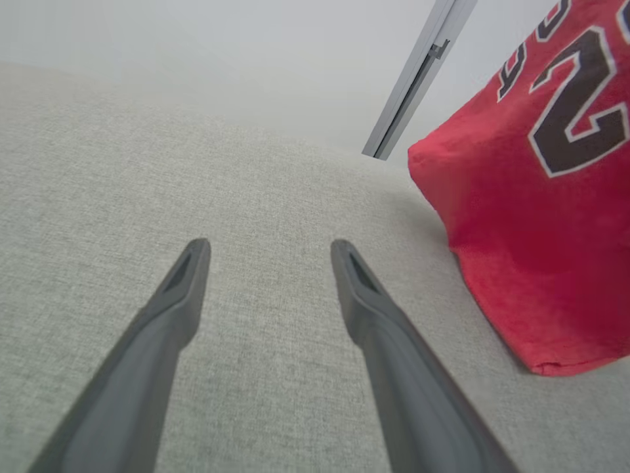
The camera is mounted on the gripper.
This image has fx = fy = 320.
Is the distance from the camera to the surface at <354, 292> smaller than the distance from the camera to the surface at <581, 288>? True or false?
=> True
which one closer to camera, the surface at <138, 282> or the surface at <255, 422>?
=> The surface at <255, 422> is nearer.
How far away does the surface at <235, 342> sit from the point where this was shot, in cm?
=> Maybe 16.2 centimeters.
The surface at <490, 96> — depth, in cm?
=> It's 25.0 centimeters away.
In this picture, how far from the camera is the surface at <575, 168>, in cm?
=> The depth is 19.0 centimeters.
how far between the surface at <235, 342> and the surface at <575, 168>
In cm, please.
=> That's roughly 21.0 centimeters.
